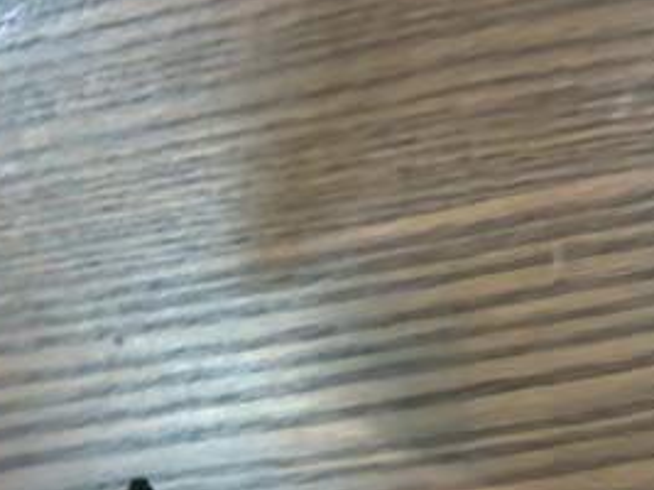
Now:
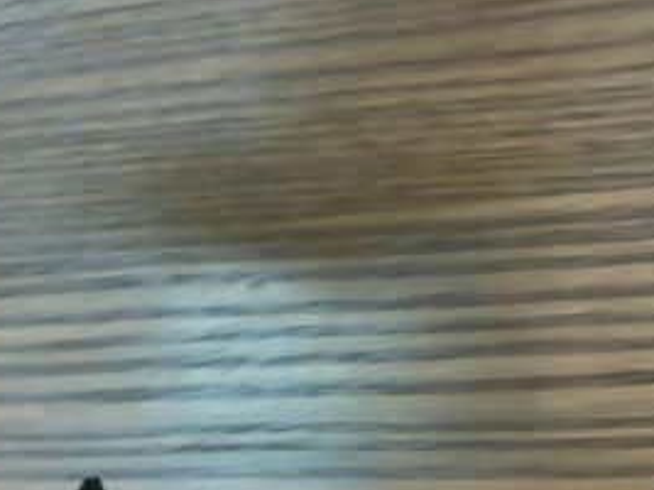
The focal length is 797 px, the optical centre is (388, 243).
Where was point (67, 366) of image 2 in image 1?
out of view
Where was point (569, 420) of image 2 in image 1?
[443, 435]
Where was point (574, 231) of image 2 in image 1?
[410, 254]
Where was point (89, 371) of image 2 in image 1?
out of view
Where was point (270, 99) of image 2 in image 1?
[101, 159]
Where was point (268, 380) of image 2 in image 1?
[149, 431]
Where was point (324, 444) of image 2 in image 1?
[215, 487]
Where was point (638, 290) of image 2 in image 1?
[481, 303]
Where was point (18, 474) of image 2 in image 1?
out of view
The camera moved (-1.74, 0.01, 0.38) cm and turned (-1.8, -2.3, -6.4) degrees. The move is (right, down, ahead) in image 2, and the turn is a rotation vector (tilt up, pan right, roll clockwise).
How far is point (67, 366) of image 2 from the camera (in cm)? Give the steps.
Same point in image 1: out of view, so can't triangulate
Depth ≈ 13.4 cm
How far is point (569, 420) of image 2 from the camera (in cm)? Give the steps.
Same point in image 1: (443, 435)
Lens distortion: small
With the camera's turn undone = (443, 435) rotated by (1.8, 2.3, 6.4) degrees = (454, 416)
Shift in x = 454 - 569 = -115 px
Pixels from centre = 454 - 388 = 66 px
Depth = (focal length × move right - pixels from centre × move ahead) / shift = (797 × (-1.74) - 66 × 0.38) / (-115) = (-1386.78 - 25.08) / (-115) = -1411.86 / (-115) = 12.3 cm
